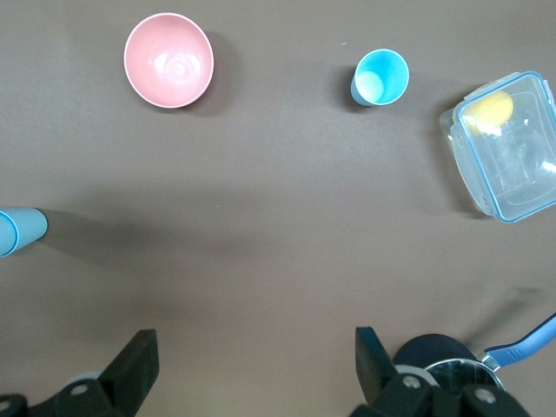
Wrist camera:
Q: between the spot at (498, 175) and the spot at (190, 321) which is further from camera
A: Farther: the spot at (190, 321)
Q: What distance is the black pot @ (439, 365) from the camera at?
A: 53.0 cm or so.
Q: Is it more than 25 cm from the camera to the spot at (398, 32)?
A: yes
Q: Report the depth value at the spot at (66, 129).
A: Depth: 56.0 cm.
